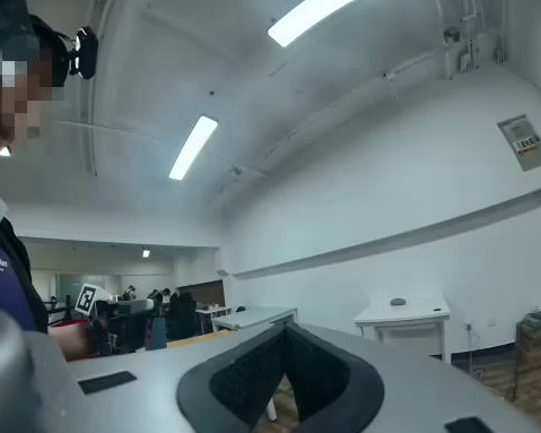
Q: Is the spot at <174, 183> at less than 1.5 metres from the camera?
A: No
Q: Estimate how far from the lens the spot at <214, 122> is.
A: 1.74 metres
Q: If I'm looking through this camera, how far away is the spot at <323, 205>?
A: 2.29 metres
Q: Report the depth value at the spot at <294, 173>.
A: 2.79 metres
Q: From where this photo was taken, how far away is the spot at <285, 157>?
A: 2.89 metres
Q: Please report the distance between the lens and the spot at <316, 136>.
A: 2.47 metres
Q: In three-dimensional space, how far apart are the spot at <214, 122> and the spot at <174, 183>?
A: 2.24 metres
